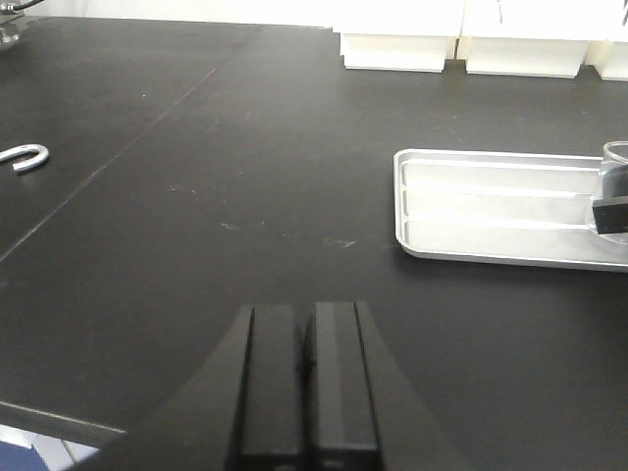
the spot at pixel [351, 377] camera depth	8.7 centimeters
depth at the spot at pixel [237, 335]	10.1 centimeters
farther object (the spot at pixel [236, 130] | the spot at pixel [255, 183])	The spot at pixel [236, 130]
